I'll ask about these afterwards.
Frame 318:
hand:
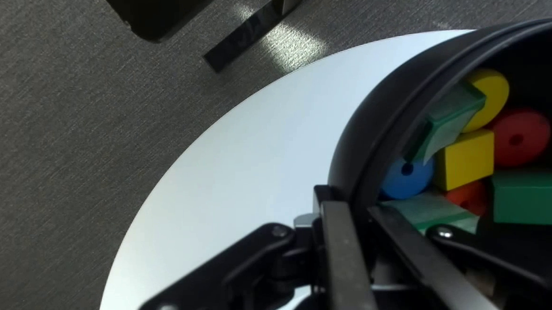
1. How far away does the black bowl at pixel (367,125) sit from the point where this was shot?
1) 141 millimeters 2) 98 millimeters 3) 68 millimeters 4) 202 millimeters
1)
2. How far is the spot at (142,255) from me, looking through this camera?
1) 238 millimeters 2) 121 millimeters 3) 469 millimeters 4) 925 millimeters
3)
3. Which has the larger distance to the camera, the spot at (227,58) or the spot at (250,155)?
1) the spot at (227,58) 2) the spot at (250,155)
1)
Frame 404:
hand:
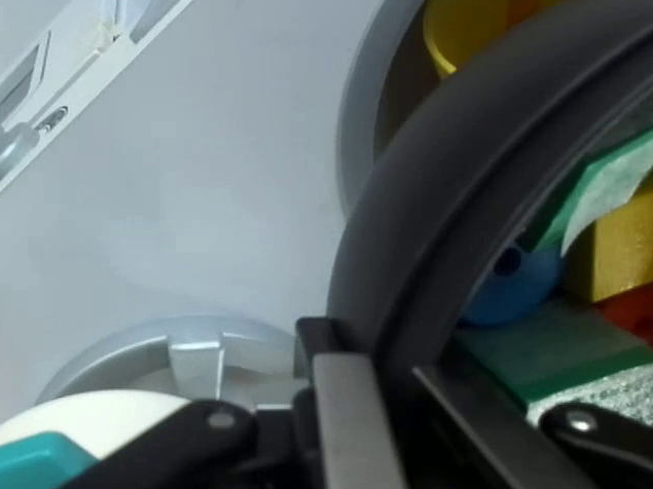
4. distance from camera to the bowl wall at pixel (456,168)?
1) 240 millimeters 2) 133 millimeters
2)
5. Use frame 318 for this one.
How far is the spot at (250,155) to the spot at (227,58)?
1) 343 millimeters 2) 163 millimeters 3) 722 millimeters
3)
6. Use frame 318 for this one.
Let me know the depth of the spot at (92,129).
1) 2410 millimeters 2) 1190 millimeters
2)
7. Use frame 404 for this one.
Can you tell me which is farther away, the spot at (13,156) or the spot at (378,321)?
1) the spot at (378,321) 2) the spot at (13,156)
2)
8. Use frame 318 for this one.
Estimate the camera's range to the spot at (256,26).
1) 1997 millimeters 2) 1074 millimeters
2)
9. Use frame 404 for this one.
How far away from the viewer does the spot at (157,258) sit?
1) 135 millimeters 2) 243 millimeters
2)
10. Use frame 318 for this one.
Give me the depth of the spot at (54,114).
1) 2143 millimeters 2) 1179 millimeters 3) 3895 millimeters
2)
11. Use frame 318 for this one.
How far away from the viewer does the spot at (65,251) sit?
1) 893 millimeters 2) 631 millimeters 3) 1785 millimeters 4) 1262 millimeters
4)
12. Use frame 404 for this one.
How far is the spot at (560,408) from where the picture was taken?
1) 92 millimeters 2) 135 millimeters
2)
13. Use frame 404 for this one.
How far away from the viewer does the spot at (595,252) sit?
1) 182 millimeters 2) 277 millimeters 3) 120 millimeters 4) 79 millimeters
1)
